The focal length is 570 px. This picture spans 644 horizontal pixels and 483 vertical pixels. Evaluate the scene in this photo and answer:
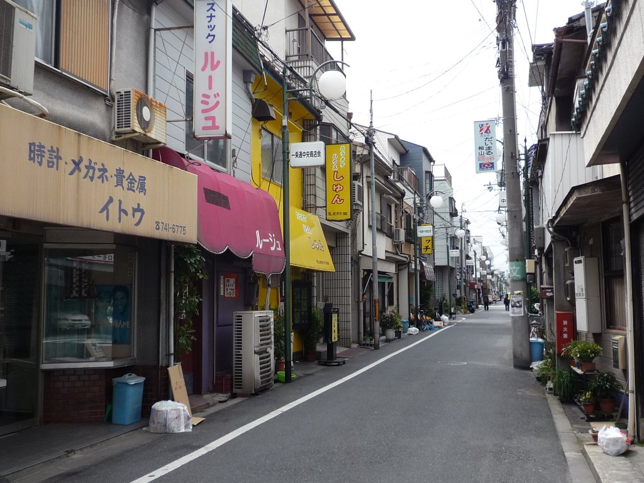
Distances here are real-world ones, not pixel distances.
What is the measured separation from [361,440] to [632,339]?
3664 millimetres

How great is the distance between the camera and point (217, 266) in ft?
39.4

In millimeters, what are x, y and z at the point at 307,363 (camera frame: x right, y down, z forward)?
(-415, 3587, 16703)

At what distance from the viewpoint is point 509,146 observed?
15.6 metres

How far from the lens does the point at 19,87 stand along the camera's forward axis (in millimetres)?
5785

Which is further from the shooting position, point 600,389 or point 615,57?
point 600,389

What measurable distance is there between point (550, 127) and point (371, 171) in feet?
26.5

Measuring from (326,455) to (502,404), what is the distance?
469 centimetres

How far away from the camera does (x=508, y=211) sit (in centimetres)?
1551

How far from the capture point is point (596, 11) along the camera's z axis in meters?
10.4

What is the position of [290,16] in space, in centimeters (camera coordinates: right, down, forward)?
(-100, -726, 1833)

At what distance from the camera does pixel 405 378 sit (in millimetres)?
13344

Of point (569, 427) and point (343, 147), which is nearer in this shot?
point (569, 427)

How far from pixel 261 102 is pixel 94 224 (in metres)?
8.17

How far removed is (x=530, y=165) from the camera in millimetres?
22750

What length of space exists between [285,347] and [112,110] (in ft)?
23.0

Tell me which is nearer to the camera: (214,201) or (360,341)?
(214,201)

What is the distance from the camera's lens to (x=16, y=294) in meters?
8.19

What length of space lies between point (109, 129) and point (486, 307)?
204 feet

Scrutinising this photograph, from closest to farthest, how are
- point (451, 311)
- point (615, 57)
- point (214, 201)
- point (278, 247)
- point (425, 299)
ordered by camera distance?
point (615, 57)
point (214, 201)
point (278, 247)
point (425, 299)
point (451, 311)

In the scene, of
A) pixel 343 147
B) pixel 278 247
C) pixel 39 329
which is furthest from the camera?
pixel 343 147

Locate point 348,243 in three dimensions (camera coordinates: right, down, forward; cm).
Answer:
(102, 8, 2172)

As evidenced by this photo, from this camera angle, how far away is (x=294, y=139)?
17.8 metres
